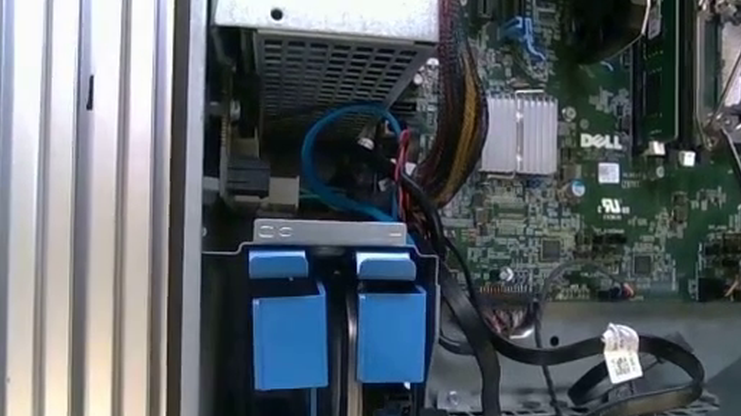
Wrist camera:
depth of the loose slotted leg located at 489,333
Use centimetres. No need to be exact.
This image doesn't seem to have a loose slotted leg in it.

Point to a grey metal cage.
331,233

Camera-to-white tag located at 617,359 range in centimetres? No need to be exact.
21 cm.

